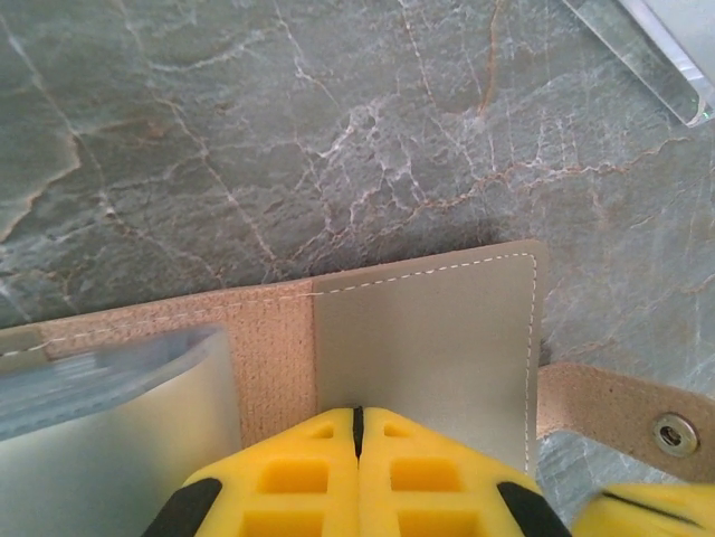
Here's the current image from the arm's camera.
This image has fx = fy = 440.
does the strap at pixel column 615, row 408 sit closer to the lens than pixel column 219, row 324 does No
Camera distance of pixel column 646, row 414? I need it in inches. It's roughly 3.9 inches from the lens.
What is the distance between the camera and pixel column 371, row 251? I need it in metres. That's 0.091 metres.
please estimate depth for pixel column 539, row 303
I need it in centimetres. The depth is 10.6 centimetres.
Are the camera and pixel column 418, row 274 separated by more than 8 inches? No
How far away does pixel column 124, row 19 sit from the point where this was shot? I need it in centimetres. About 6.3 centimetres.
